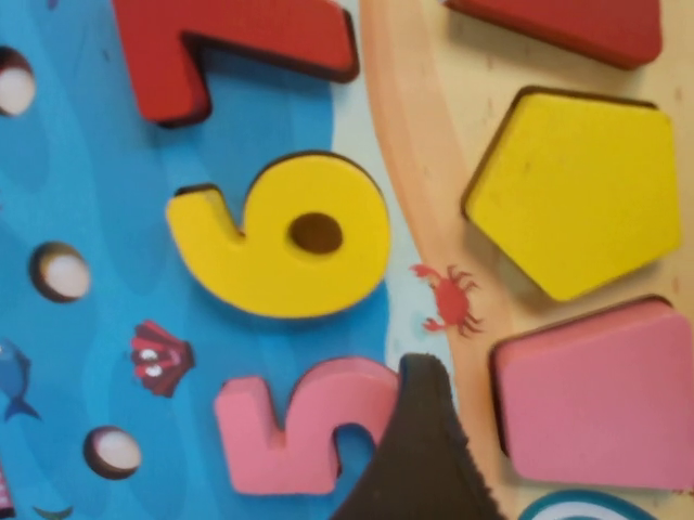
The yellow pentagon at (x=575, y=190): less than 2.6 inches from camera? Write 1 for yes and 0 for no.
0
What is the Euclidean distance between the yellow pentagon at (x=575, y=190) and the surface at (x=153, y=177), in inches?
3.0 inches
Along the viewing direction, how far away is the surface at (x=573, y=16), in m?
0.105 metres
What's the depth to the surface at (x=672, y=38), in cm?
11.0 centimetres
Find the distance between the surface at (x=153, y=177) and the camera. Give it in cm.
12.3 centimetres
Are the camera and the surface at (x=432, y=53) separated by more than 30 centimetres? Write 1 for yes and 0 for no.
0
